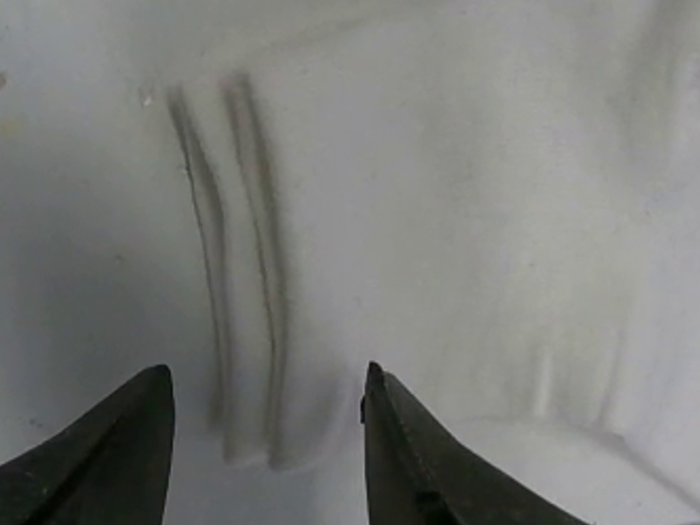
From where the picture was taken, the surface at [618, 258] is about 19.1 cm away.
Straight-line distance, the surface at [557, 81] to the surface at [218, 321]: 8.4 cm.
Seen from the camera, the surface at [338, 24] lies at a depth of 15.1 cm.
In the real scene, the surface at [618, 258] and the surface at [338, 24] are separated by 8.6 cm, point to point.
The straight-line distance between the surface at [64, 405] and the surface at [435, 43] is 9.7 cm.
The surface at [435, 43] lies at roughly 15.9 cm from the camera.
